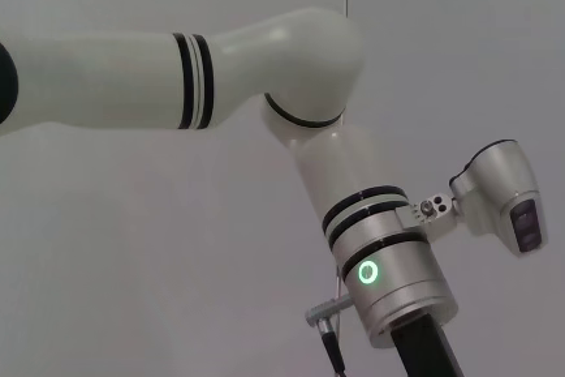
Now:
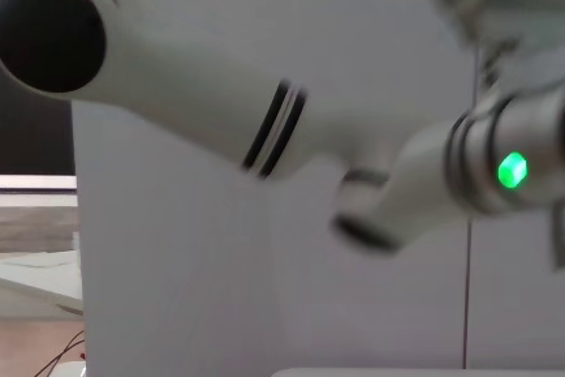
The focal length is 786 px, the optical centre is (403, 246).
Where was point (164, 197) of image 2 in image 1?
[10, 269]
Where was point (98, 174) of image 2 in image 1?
out of view
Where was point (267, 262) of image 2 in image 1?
[123, 335]
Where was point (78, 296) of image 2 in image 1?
out of view
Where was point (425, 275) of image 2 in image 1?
[290, 345]
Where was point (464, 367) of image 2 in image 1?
out of view
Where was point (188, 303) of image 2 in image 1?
out of view
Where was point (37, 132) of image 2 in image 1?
out of view
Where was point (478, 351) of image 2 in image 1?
out of view
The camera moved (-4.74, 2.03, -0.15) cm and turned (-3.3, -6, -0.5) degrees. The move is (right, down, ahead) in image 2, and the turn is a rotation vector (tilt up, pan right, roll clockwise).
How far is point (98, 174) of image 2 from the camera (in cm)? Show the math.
In image 1: out of view, so can't triangulate
Depth by eye: about 69.2 cm
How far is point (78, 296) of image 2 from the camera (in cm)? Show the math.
In image 1: out of view, so can't triangulate
Depth by eye: about 89.4 cm
